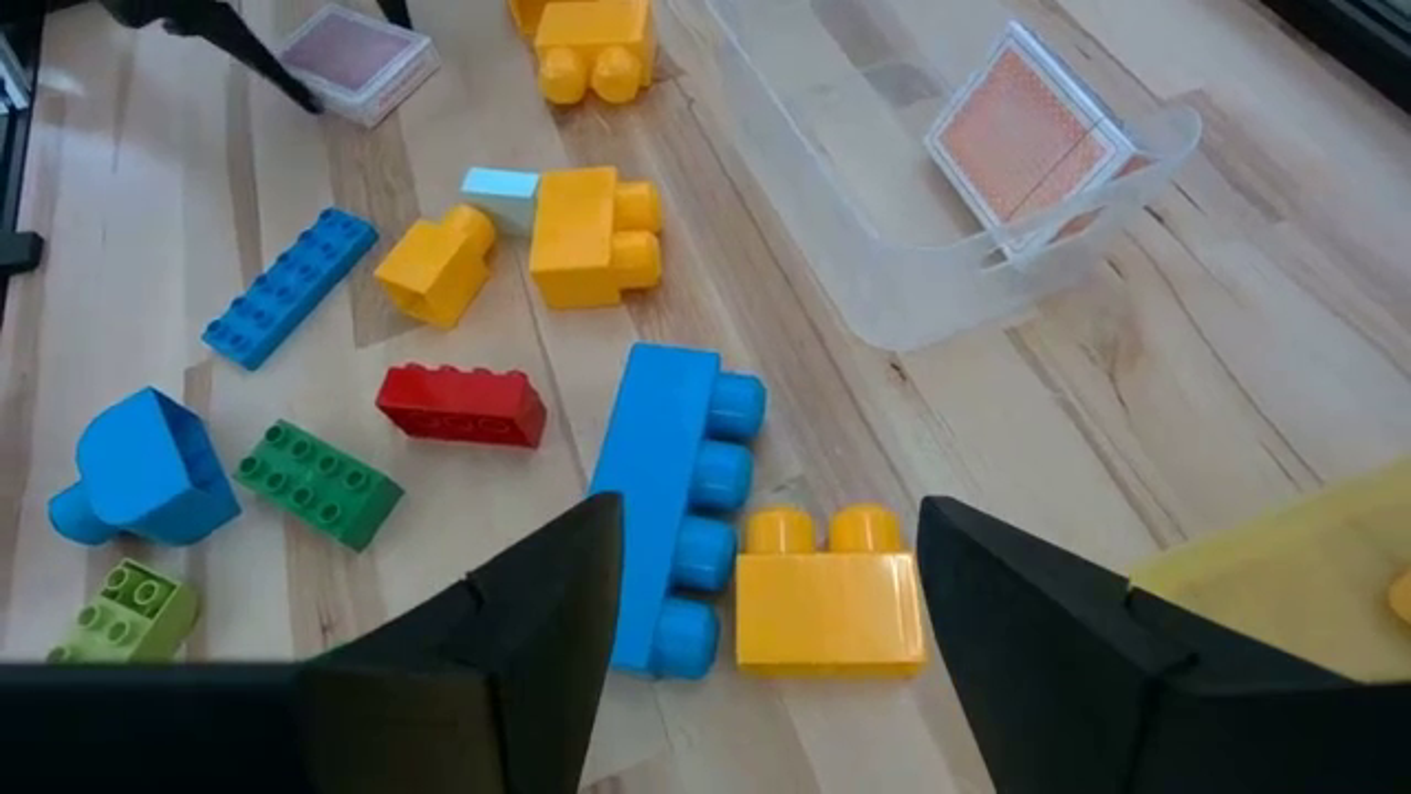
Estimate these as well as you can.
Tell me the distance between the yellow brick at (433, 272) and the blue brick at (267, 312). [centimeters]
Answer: 9.3 centimeters
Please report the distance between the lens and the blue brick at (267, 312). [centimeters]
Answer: 35.4 centimeters
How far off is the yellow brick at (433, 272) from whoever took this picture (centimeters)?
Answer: 33.5 centimeters
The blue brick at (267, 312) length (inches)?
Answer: 3.8 inches
